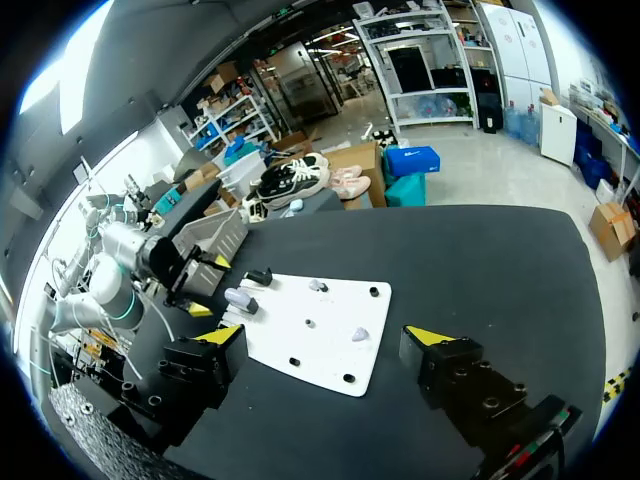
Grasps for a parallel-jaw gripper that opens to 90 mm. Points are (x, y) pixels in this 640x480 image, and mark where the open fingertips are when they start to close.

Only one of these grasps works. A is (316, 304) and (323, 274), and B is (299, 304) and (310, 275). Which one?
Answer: A

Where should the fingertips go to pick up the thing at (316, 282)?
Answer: [[316, 299], [324, 279]]

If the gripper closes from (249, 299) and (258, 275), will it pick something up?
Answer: No

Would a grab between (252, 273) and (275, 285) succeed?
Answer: Yes

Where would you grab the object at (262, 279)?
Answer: [[263, 292], [272, 270]]

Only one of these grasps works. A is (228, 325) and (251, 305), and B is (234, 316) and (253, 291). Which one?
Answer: B

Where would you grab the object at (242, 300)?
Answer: [[239, 315], [250, 293]]

